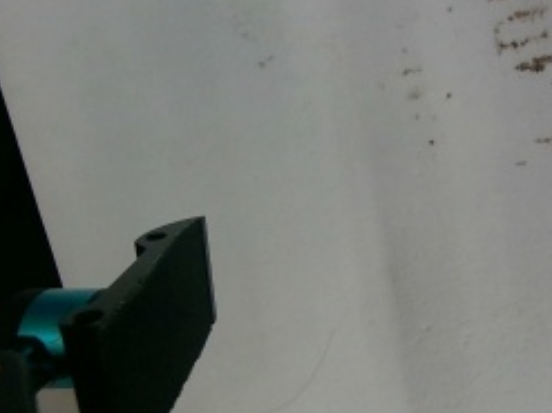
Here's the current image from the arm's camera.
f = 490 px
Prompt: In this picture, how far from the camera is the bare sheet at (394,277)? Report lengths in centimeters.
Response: 22.4 centimeters

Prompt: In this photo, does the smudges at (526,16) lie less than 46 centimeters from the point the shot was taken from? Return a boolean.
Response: True

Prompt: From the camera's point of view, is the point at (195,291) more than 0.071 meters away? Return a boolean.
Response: True

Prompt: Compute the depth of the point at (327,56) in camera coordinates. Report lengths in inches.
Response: 8.5 inches

